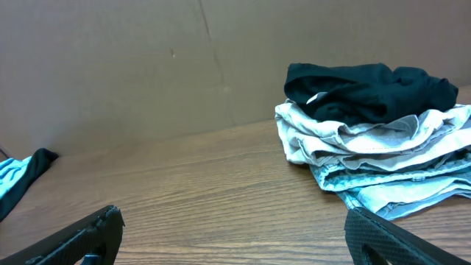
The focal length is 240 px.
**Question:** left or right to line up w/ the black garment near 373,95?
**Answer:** Right.

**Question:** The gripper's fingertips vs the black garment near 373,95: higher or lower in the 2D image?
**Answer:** Lower.

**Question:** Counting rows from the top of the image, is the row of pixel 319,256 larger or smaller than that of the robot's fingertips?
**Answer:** Larger.

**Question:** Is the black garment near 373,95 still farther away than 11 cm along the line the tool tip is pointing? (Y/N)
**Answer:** Y.

